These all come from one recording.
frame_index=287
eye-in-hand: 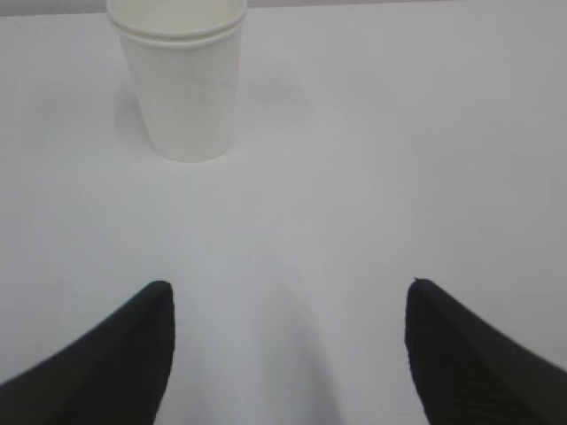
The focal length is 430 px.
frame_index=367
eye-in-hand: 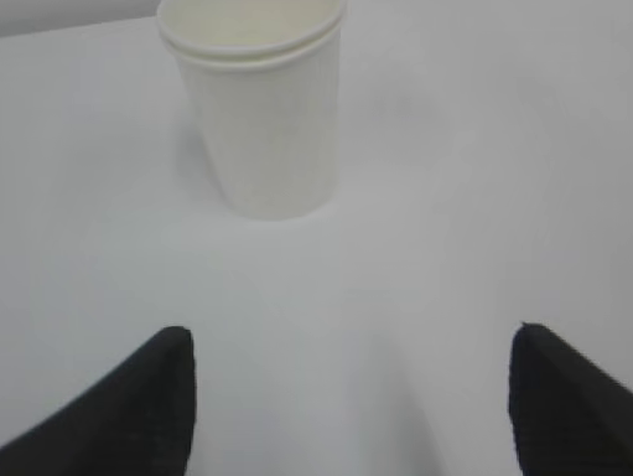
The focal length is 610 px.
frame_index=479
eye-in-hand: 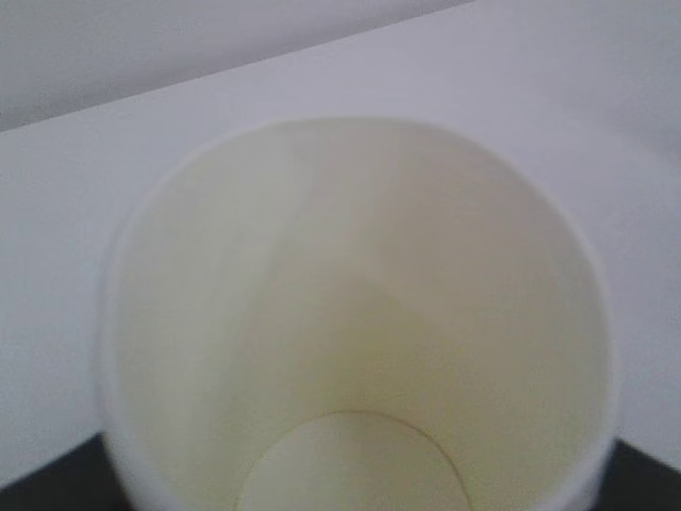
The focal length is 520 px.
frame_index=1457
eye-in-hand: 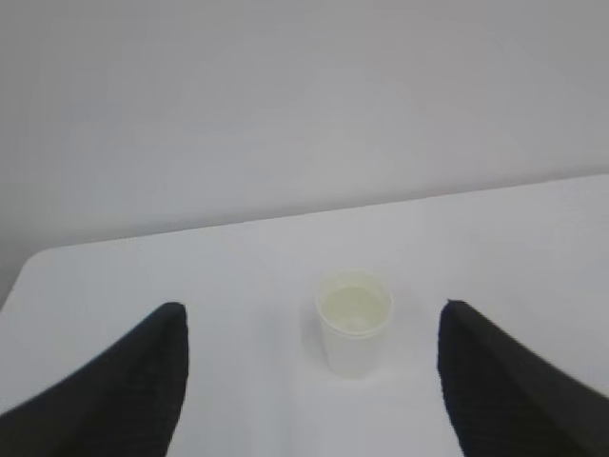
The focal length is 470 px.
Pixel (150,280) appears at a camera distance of 23 inches.
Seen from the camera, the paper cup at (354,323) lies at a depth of 18 inches.
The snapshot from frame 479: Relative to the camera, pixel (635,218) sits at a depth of 10 inches.
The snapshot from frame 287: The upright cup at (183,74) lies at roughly 9 inches from the camera.
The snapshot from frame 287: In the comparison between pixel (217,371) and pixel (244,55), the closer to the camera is pixel (217,371).
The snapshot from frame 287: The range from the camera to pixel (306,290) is 8 inches.
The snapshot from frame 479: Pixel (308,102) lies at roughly 13 inches from the camera.
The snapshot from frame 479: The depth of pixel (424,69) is 15 inches.
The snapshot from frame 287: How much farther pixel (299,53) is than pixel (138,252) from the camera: 6 inches.
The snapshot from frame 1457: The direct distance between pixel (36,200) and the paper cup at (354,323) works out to 18 inches.
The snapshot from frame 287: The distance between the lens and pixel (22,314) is 7 inches.
